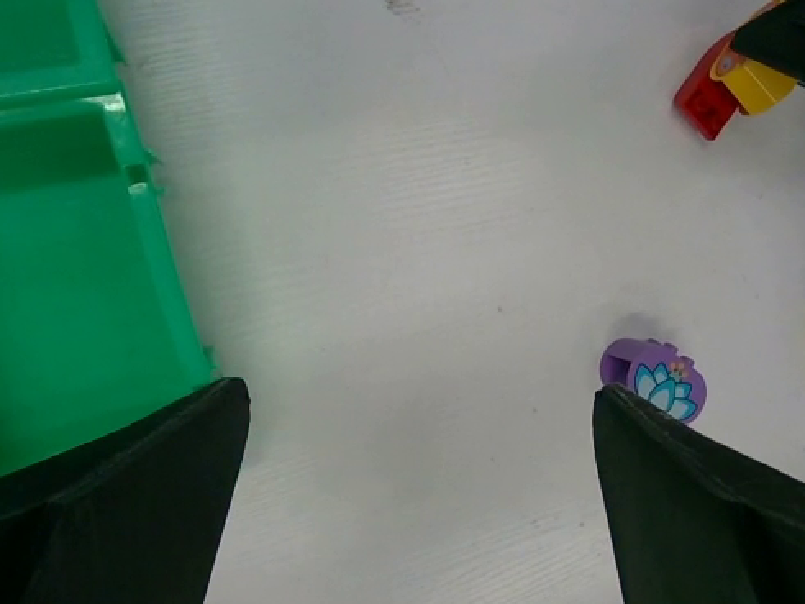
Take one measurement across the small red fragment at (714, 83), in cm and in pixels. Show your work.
Actual span: about 3.2 cm
Endpoints: (695, 68), (737, 100)
Apparent span = sqrt((737 - 695)^2 + (100 - 68)^2) = 53 px
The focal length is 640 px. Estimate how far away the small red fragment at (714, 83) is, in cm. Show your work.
Depth = focal length * actual span / apparent span = 640 * 3.2 / 53 = 38.6 cm
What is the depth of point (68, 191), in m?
0.297
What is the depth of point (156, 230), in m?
0.242
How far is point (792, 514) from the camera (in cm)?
7.4
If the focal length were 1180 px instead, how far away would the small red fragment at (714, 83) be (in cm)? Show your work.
Depth = focal length * actual span / apparent span = 1180 * 3.2 / 53 = 71.2 cm
